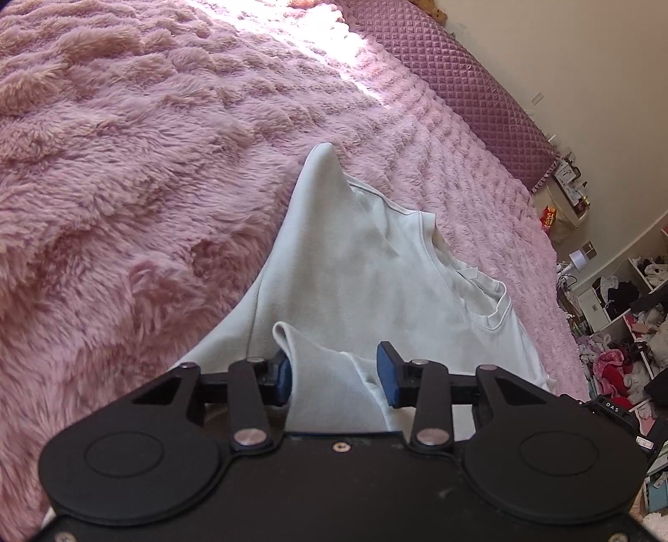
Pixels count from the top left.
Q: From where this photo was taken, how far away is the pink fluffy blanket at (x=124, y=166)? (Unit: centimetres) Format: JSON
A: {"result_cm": 14.5}
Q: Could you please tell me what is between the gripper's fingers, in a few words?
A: Part of a pale garment
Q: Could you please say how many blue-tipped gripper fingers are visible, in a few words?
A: Two fingers
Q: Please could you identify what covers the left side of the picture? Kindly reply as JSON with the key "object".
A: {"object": "pink fluffy blanket"}
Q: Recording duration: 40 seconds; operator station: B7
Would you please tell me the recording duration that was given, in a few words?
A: 40 seconds
